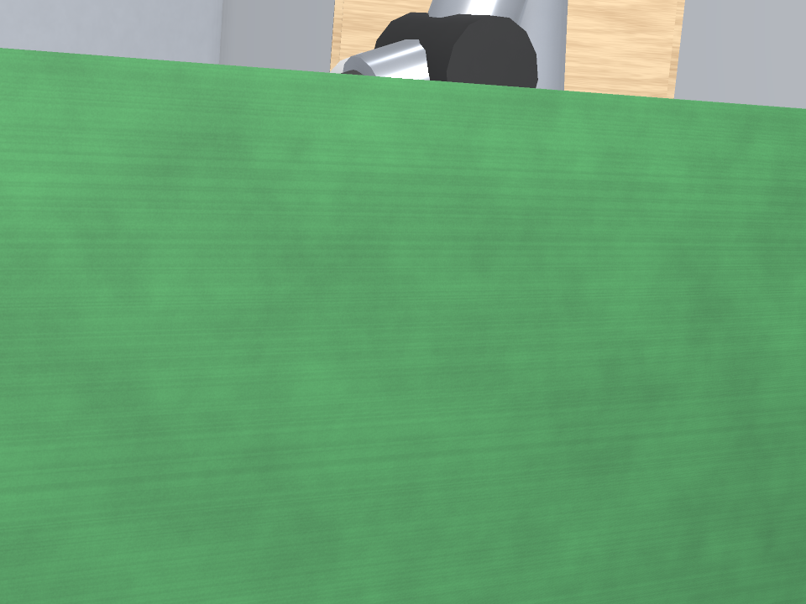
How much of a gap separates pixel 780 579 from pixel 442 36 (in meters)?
0.401

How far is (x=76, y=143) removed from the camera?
568 millimetres

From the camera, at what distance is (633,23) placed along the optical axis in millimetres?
1390

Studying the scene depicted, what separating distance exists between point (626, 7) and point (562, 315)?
753mm

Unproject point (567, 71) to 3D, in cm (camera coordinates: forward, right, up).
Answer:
(139.5, 16.4, 23.1)

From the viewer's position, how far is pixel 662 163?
0.726 m

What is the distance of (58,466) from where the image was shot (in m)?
0.590

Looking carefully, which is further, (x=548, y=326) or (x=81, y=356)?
(x=548, y=326)

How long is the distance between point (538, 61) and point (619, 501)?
37.5cm

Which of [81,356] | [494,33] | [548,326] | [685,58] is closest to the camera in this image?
[81,356]

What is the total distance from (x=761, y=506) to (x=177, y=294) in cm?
39.1

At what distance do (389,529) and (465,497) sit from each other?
0.045 meters

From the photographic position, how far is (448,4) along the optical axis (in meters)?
0.937

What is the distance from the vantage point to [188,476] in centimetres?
62.2

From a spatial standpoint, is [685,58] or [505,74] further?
[685,58]

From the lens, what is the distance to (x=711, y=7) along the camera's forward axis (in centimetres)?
459.0

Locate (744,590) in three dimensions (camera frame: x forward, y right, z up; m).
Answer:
(0.820, 0.201, -0.170)

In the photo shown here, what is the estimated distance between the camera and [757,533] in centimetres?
81.6

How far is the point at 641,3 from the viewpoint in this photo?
1.387 metres

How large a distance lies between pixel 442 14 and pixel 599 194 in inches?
10.84

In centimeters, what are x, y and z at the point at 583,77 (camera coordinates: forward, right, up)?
(139.7, 18.0, 22.5)

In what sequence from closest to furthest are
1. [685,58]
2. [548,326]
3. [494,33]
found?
[548,326]
[494,33]
[685,58]
